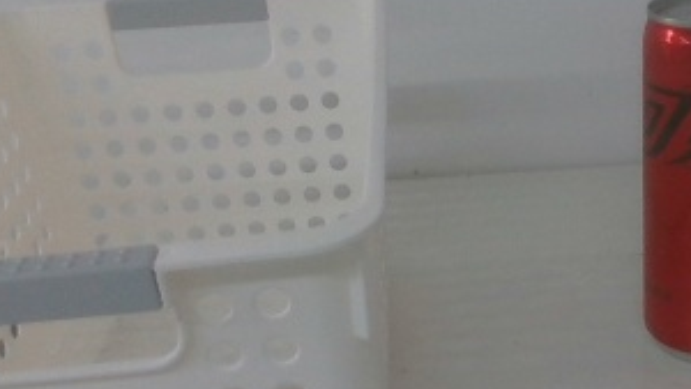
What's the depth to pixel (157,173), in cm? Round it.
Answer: Looks like 54 centimeters.
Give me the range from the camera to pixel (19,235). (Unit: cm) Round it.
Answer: That's 50 centimeters.
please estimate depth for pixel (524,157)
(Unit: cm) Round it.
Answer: Approximately 64 centimeters.
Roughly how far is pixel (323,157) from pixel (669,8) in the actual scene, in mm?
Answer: It's about 205 millimeters.
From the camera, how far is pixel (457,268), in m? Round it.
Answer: I'd say 0.53 meters.
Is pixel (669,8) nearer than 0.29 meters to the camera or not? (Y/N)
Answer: N
